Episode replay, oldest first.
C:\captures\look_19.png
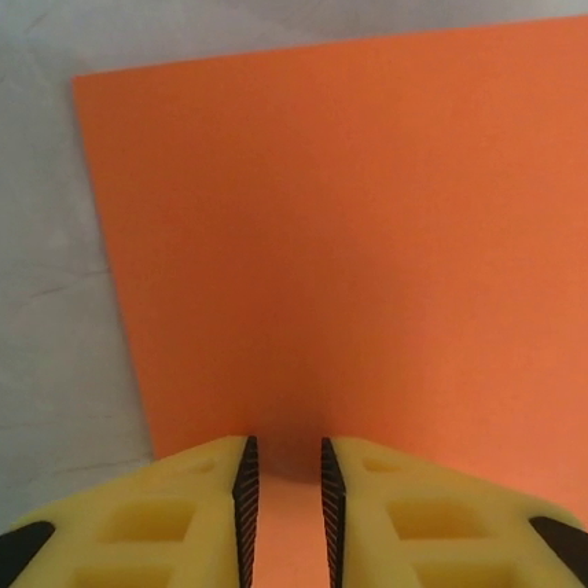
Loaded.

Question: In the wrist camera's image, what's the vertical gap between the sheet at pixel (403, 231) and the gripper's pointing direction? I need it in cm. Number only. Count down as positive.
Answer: -3.5

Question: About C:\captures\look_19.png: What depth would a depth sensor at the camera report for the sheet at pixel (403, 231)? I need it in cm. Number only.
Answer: 9.6

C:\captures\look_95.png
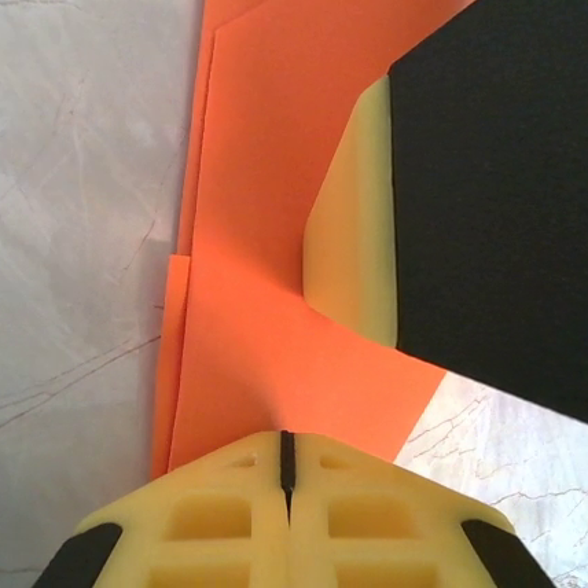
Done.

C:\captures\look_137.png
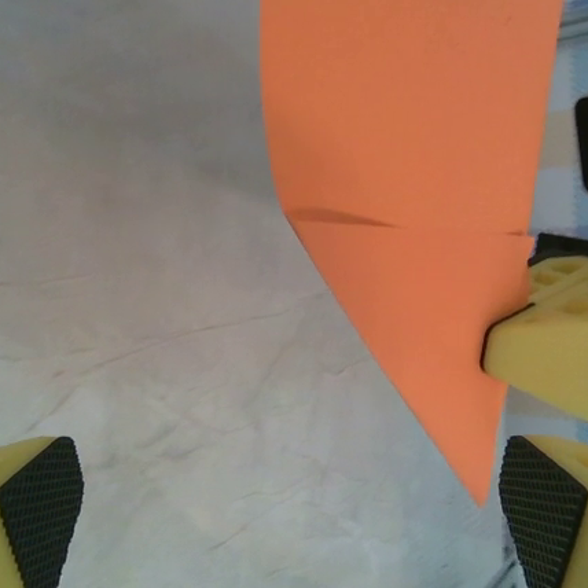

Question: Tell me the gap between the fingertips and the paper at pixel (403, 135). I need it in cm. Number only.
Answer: 8.2

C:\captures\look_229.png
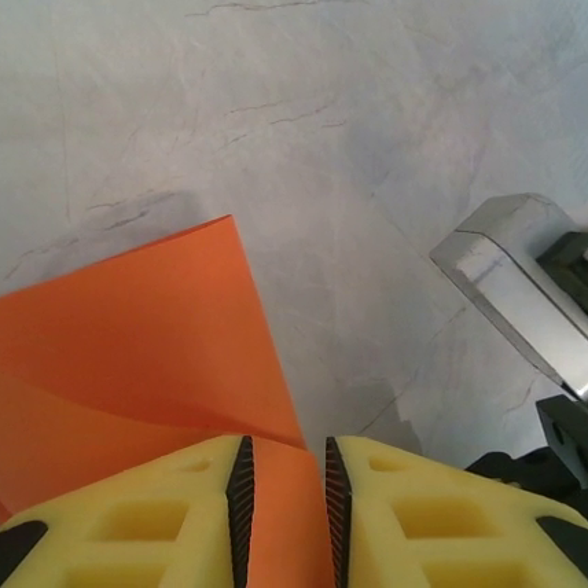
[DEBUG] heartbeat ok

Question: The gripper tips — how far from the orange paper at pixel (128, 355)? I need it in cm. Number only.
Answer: 3.9

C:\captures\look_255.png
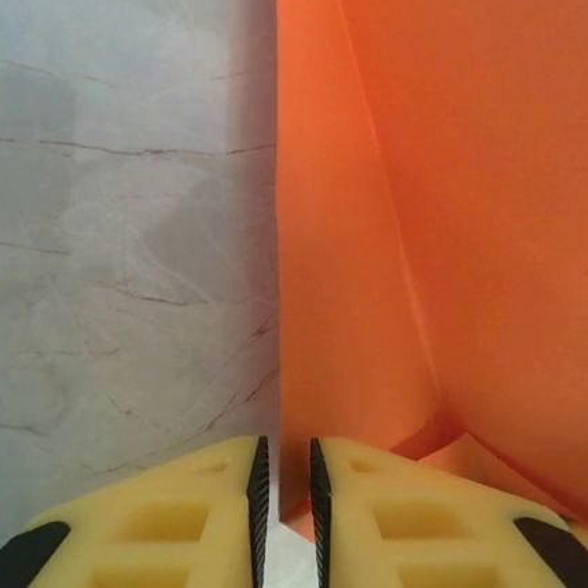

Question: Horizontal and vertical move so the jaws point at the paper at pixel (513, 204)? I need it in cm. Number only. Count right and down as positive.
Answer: 4.0, -4.0

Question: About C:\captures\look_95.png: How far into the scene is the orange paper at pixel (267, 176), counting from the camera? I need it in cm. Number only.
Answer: 10.1

